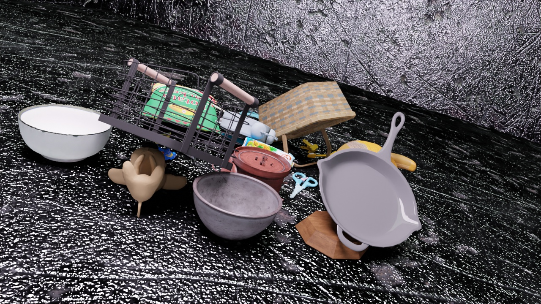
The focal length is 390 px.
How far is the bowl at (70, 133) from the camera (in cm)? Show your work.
Edge pixels: (18, 128), (111, 128)
Physical size across the view: about 17.1 cm
Size in pixels = 111 - 18 = 93 px
Distance from the camera = focal length * physical size / size in pixels = 390 * 17.1 / 93 = 71.7 cm
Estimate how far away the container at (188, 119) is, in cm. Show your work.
Edge pixels: (117, 89), (241, 138)
Physical size across the view: about 23.4 cm
Size in pixels = sqrt((241 - 117)^2 + (138 - 89)^2) = 133 px
Distance from the camera = focal length * physical size / size in pixels = 390 * 23.4 / 133 = 68.6 cm
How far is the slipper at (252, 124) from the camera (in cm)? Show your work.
Edge pixels: (221, 115), (278, 134)
Physical size across the view: about 18.2 cm
Size in pixels = sqrt((278 - 221)^2 + (134 - 115)^2) = 60 px
Distance from the camera = focal length * physical size / size in pixels = 390 * 18.2 / 60 = 118.3 cm
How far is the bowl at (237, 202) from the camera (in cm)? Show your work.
Edge pixels: (193, 203), (282, 203)
Physical size across the view: about 14.3 cm
Size in pixels = 282 - 193 = 89 px
Distance from the camera = focal length * physical size / size in pixels = 390 * 14.3 / 89 = 62.7 cm
